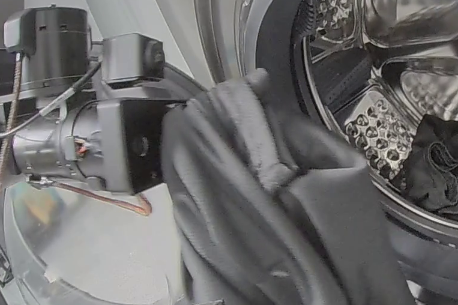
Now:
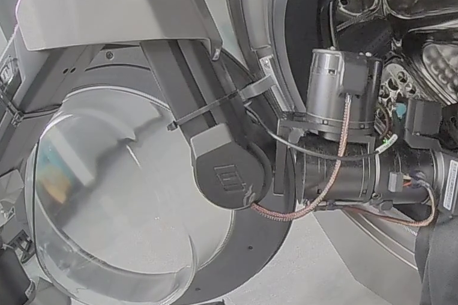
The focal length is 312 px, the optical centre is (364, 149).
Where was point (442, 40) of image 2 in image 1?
[420, 69]
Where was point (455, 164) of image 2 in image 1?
moved
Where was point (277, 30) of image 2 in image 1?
[249, 64]
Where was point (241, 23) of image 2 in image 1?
[214, 57]
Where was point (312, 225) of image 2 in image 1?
hidden
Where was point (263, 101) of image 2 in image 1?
hidden
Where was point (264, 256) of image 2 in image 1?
hidden
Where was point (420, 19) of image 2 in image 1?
[399, 48]
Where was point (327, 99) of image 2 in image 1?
moved
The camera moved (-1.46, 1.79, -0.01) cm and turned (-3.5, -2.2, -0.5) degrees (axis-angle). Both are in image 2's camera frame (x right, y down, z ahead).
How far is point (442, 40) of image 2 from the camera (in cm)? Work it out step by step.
Same point in image 1: (420, 69)
Lens distortion: too large to triangulate
Depth ≈ 50.4 cm
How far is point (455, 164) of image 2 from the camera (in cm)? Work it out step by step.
Same point in image 1: it moved, so can't triangulate
Depth ≈ 24.5 cm
